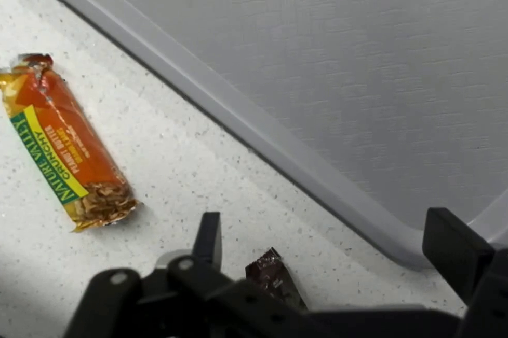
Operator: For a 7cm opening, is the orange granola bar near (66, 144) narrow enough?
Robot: Yes.
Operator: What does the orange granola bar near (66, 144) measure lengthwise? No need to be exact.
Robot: Around 12cm, longest side.
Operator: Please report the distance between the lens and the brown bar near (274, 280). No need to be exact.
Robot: 26cm or so.
